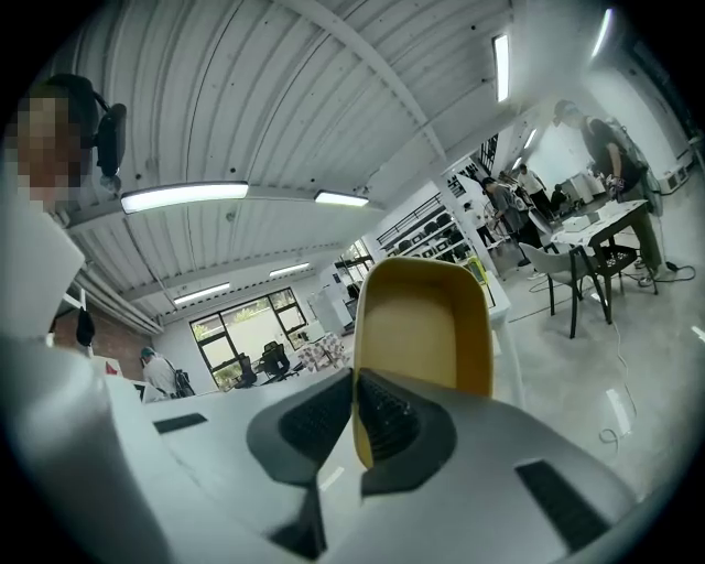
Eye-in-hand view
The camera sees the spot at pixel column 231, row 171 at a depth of 1.4 metres.
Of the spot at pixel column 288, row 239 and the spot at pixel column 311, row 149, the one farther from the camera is the spot at pixel column 288, row 239.
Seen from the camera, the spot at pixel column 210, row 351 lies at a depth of 3.7 metres.
